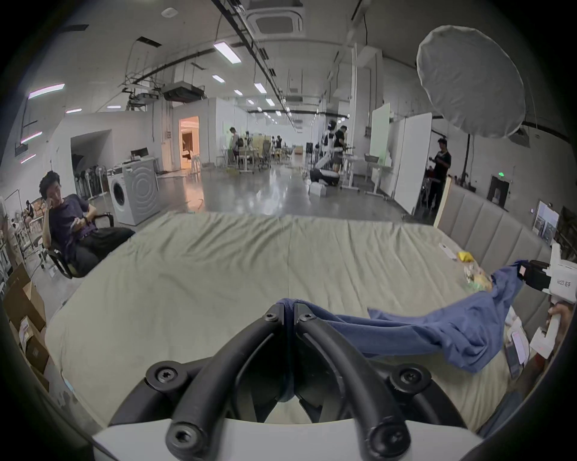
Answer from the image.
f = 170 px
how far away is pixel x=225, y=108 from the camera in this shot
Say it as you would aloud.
Five hundred seventy-four centimetres.

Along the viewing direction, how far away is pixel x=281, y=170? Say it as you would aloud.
Five hundred fifty-six centimetres.

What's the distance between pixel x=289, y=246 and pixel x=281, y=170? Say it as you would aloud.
Five hundred thirty centimetres.

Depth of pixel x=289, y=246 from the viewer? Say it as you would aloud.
Seventy-two centimetres.

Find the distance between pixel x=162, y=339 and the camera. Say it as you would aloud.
Thirty centimetres.

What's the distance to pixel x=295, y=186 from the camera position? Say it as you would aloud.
Three hundred seventy-two centimetres.

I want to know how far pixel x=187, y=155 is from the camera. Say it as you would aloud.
Five hundred ninety-seven centimetres.

